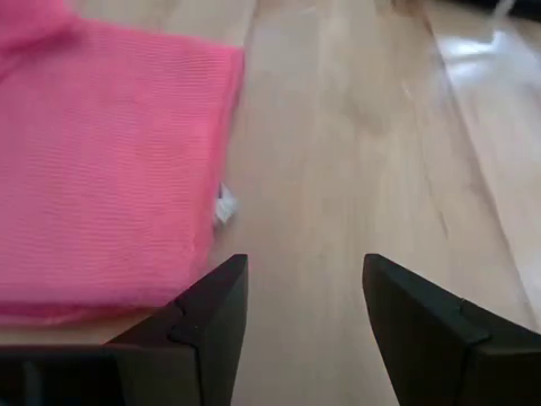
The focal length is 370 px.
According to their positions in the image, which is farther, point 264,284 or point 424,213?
point 424,213

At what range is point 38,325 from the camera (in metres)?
0.10

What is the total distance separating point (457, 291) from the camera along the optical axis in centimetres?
14.0

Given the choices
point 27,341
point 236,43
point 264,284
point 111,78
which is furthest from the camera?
point 236,43

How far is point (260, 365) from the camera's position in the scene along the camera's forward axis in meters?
0.11

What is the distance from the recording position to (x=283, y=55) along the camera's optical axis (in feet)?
0.71

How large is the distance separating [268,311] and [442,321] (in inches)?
2.52

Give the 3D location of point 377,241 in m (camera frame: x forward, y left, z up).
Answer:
(0.147, -0.043, -0.016)

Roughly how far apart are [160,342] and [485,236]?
0.15m

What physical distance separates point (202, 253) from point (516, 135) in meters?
0.21

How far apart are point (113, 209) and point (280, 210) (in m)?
0.06

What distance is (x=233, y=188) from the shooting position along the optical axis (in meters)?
0.15

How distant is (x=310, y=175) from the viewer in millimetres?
161

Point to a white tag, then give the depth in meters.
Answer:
(220,205), 0.139 meters

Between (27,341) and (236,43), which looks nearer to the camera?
(27,341)

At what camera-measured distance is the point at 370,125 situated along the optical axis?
19.2 cm

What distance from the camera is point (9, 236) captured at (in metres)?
0.11

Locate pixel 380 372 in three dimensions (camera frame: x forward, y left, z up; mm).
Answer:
(115, -35, -54)
